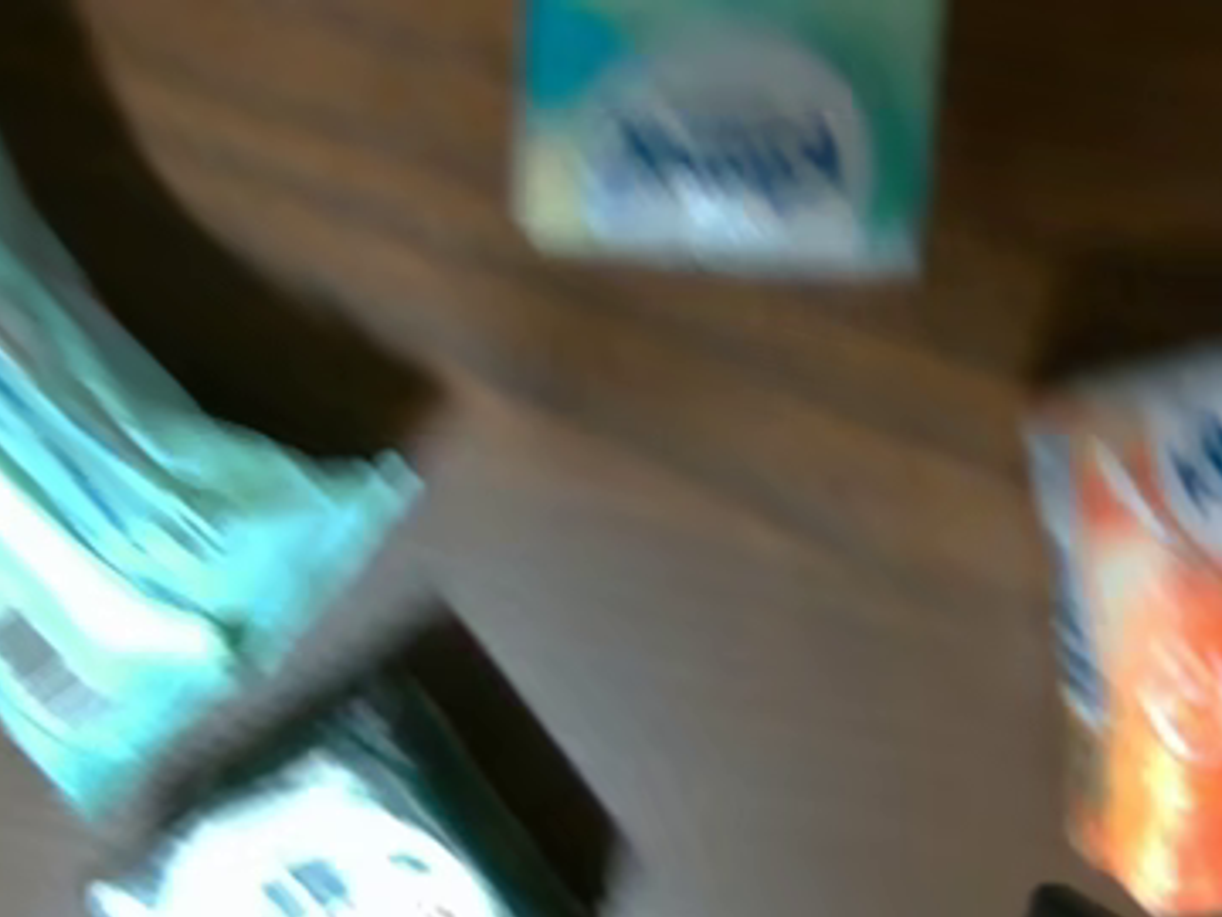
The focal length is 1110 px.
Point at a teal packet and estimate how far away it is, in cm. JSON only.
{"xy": [724, 117], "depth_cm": 13.3}
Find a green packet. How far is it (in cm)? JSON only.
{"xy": [113, 541], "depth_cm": 14.9}
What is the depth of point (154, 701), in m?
0.17
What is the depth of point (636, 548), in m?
0.18
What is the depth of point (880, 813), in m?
0.19
